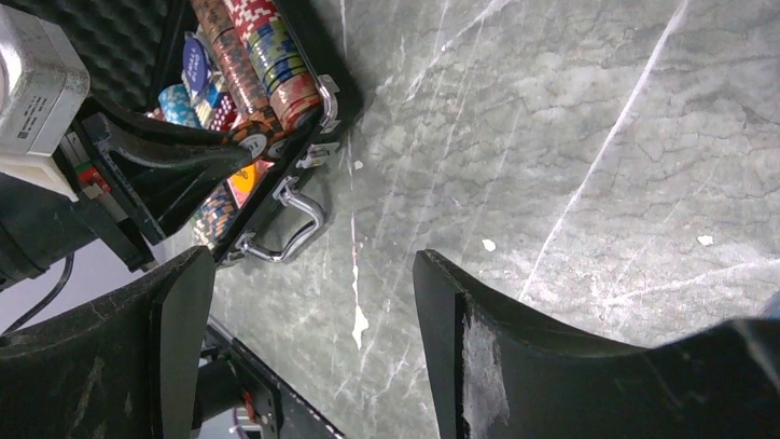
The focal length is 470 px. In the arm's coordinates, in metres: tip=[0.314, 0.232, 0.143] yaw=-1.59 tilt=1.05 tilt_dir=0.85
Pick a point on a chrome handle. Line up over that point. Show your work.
Chrome handle: at (295, 201)
Going straight down, the gripper lands at: (541, 191)
Offset right in the image ~ -0.176 m
Offset up in the image ~ -0.040 m
Image right, in the arm's axes = (cos(yaw), sin(yaw)) = (cos(-1.59), sin(-1.59)) = (-0.019, -1.000)
Image up, in the arm's axes = (-sin(yaw), cos(yaw)) = (1.000, -0.019)
Move = offset right * image right + offset up * image up = -0.176 * (-0.019, -1.000) + (-0.040) * (1.000, -0.019) = (-0.037, 0.177) m
Target = tip + move = (0.314, 0.232) + (-0.037, 0.177) = (0.277, 0.409) m
Distance to move = sqrt((-0.037)**2 + 0.177**2) = 0.181 m
Already lined up (within 0.02 m)? 0.181 >= 0.02, so no
